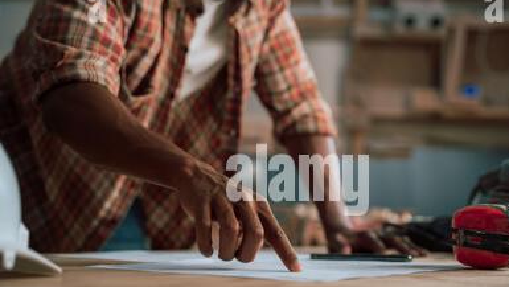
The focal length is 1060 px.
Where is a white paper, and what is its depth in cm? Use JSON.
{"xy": [280, 273], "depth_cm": 162.0}
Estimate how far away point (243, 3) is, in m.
2.240
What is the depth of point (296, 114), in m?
2.425
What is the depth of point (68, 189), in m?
2.293
